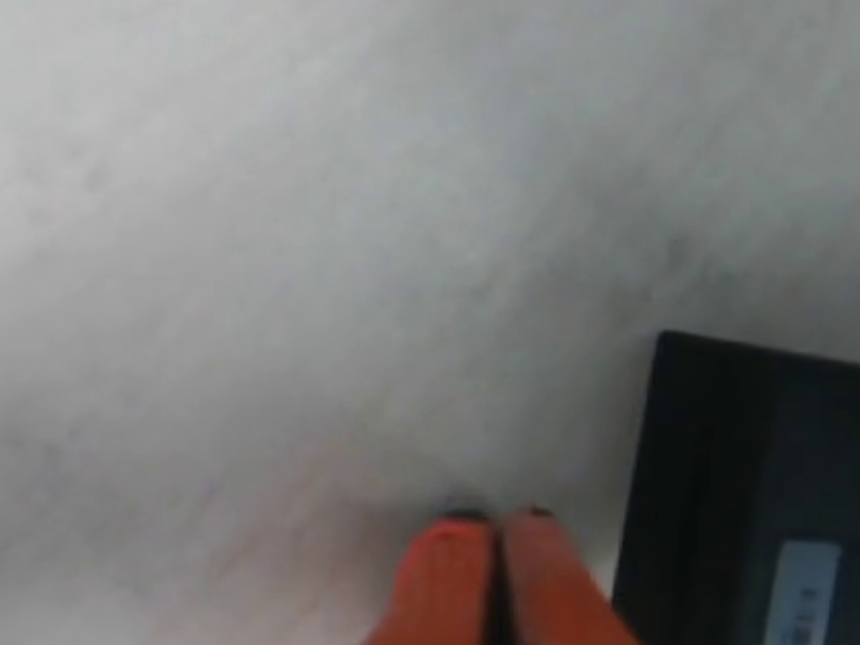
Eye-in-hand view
**Which way is the white label @ [807, 564], left or right of the gripper jaws?**
Right

**For the fingers to point straight at the black box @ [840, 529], how much horizontal and vertical travel is needed? Spell it out.**
Four centimetres right / one centimetre up

**At what distance from the camera does the white label @ [807, 564] appear? Spell it out.**
Twelve centimetres

